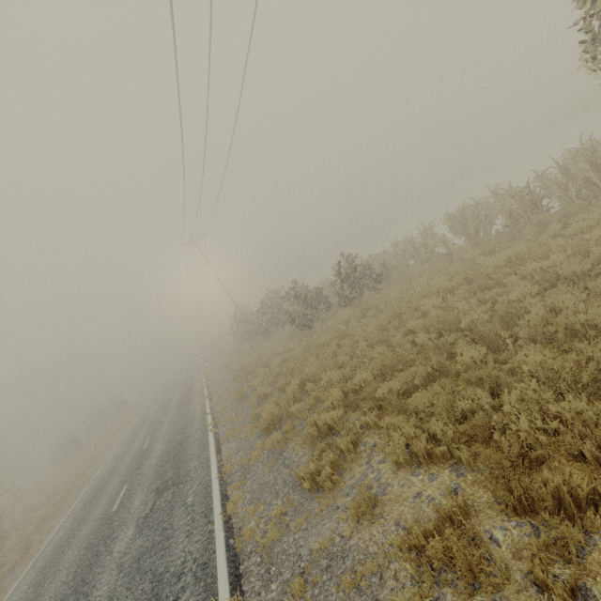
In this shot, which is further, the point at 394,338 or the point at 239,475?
the point at 394,338

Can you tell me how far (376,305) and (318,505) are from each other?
9983mm

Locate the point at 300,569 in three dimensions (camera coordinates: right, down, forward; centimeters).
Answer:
(1, 375, 419)

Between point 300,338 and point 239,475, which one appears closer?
point 239,475

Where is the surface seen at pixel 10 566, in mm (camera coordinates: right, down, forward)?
(-11252, 10341, 11672)

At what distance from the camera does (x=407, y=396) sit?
258 inches

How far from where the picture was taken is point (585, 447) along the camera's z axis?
3285 mm

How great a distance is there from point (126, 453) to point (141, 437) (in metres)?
1.52

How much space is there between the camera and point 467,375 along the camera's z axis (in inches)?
209

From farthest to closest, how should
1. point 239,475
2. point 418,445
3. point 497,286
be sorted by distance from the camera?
point 497,286 → point 239,475 → point 418,445

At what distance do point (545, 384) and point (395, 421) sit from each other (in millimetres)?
2297

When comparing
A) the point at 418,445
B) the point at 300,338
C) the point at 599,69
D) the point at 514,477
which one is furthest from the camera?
the point at 300,338

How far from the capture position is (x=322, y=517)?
188 inches

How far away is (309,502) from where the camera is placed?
5.24 m

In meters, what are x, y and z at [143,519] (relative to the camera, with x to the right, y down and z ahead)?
(-4.18, 5.83, 7.99)

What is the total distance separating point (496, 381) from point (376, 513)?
2946mm

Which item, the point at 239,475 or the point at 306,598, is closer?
the point at 306,598

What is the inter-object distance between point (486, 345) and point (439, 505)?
150 inches

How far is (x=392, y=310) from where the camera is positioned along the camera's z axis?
36.1ft

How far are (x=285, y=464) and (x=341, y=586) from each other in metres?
3.31

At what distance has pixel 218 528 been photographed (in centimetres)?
588
